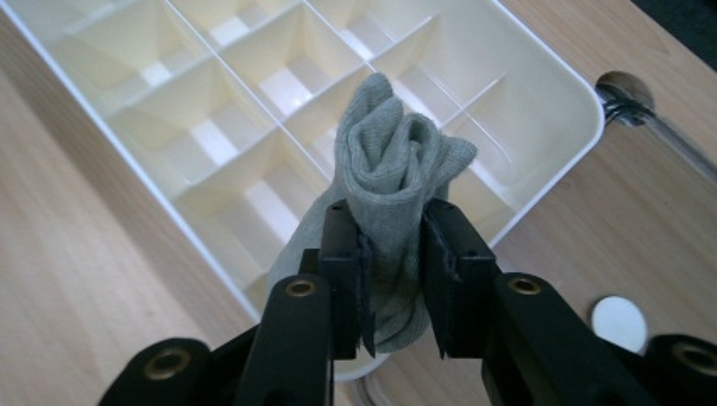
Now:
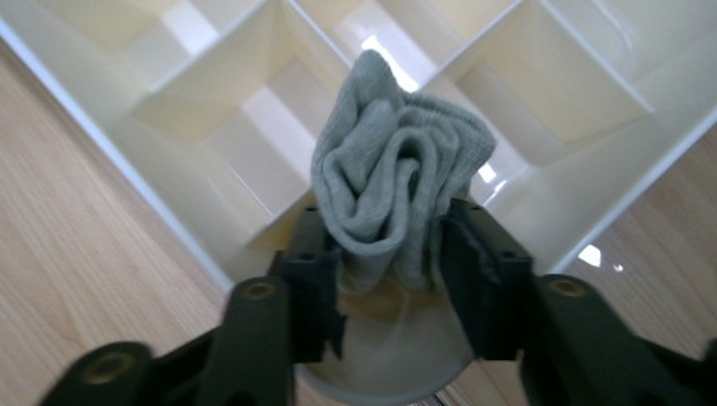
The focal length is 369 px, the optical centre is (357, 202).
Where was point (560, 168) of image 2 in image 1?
hidden
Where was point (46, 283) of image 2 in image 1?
[75, 325]
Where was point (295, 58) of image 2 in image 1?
[284, 161]
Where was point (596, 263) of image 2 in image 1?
hidden
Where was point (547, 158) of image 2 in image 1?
hidden
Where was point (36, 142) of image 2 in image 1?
[83, 214]
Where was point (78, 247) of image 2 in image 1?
[106, 296]
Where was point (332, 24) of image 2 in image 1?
[311, 139]
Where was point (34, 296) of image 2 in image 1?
[64, 336]
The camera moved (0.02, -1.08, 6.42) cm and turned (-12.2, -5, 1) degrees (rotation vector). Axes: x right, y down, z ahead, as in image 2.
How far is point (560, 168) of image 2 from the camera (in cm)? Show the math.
Match in image 1: hidden, so can't triangulate
Estimated depth ≈ 15.4 cm
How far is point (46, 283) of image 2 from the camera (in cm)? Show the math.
Match in image 1: (75, 325)
Lens distortion: small
Without the rotation = (75, 325) rotated by (12.2, 5, -1) degrees = (135, 242)
Shift in x = 135 - 46 = 89 px
Pixels from centre = 135 - 357 = -222 px
Depth = (focal length · move right - pixels from centre · move ahead) / shift = (369 · 0.02 - (-222) · 6.42) / 89 = (7.38 - (-1425.24)) / 89 = 1432.62 / 89 = 16.1 cm
